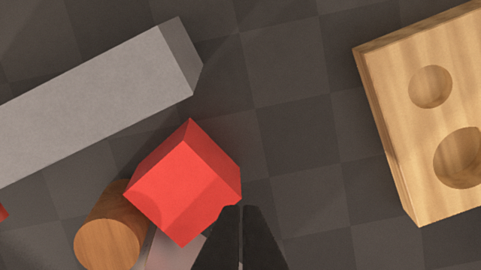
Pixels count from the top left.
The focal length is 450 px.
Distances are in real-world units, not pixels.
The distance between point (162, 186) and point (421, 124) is 9.4 cm.
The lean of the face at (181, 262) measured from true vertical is 0°.
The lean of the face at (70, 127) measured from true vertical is 90°.
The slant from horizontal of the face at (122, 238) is 0°.
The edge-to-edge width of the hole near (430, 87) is 1.6 cm.
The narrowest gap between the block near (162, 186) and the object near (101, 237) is 0.5 cm.
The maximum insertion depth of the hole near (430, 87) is 0.6 cm.
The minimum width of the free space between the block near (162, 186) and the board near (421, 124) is 5.7 cm.
